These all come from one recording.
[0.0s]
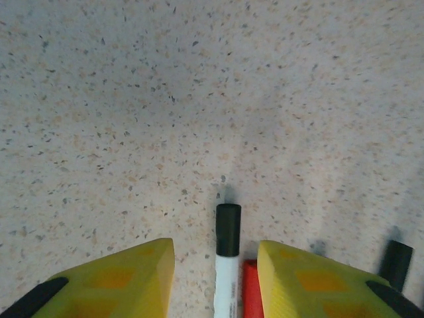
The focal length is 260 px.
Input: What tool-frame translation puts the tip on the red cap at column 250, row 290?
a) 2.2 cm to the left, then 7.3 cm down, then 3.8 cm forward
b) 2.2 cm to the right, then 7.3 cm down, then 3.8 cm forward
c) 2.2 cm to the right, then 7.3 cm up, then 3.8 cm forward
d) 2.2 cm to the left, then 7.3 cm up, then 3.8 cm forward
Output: b)
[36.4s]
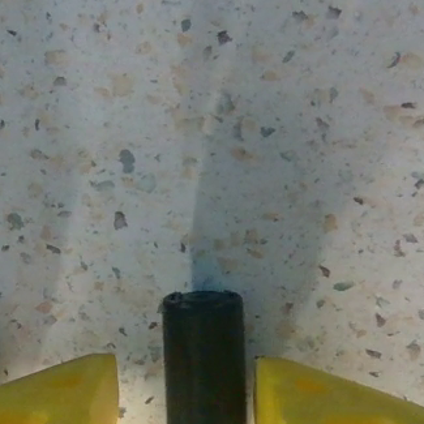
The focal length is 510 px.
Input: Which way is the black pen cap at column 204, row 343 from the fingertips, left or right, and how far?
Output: 0.3 cm to the right
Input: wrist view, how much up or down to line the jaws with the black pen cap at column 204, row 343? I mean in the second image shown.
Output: 0.9 cm up
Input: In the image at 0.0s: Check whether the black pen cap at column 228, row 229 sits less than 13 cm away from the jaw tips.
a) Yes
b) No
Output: a)
